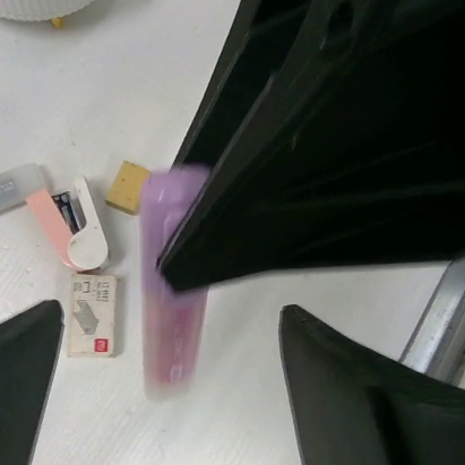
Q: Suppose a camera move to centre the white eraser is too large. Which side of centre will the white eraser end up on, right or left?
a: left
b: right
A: b
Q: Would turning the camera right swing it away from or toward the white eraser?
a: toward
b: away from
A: b
